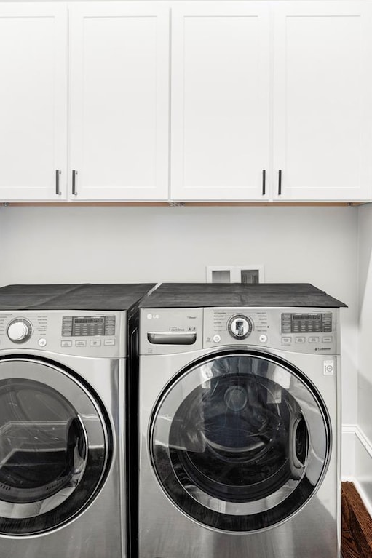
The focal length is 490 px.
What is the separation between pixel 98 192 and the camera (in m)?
2.15

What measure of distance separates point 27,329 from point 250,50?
148 cm

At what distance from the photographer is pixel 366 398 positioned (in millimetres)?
2369

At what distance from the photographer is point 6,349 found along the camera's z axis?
164 cm

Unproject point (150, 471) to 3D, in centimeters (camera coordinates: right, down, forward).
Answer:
(-12, 65, 168)

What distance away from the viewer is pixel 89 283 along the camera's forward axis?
2518mm

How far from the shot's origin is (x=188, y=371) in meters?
1.66

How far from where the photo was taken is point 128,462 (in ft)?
5.59

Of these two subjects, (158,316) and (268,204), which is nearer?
(158,316)

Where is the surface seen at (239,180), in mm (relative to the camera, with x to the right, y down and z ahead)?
(231, -430, 2132)

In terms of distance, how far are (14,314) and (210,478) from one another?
34.2 inches

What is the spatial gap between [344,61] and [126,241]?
4.27 ft

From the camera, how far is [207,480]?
1.69 metres

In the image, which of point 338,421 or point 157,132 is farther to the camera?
point 157,132

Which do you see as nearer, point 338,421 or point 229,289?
point 338,421

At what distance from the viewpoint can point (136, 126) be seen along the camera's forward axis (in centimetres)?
213

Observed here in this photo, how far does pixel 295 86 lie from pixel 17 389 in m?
1.64

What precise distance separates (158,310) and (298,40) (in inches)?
52.6

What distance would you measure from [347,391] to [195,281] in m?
0.97

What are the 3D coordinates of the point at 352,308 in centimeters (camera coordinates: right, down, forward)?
(85, 15, 251)

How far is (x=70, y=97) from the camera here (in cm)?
213
